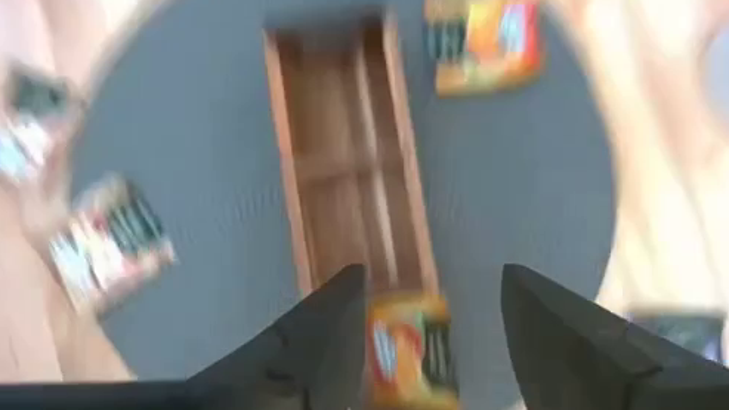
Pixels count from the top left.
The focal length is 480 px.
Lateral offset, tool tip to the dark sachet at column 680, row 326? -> right by 178 millimetres
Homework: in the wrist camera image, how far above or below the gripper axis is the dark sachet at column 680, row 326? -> down by 130 millimetres
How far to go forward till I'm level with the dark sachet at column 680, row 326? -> 168 millimetres
